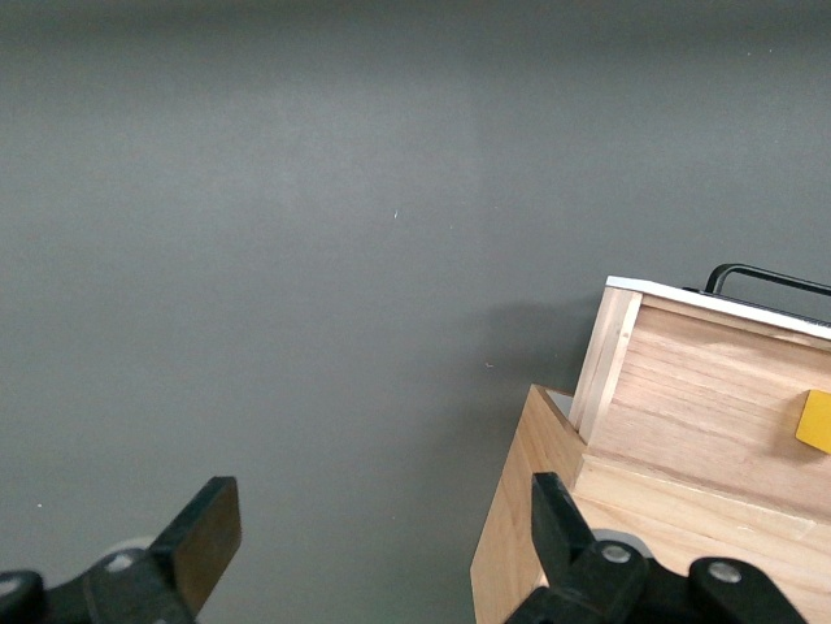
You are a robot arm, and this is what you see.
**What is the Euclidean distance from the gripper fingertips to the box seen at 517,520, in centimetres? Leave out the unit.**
38.1

